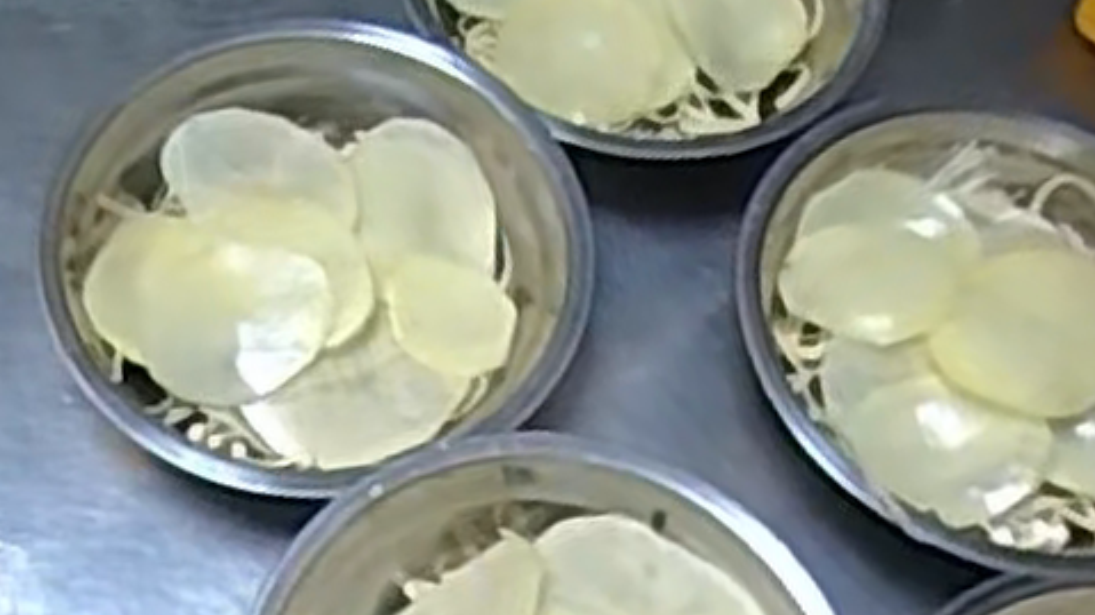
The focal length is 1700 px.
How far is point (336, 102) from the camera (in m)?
0.59
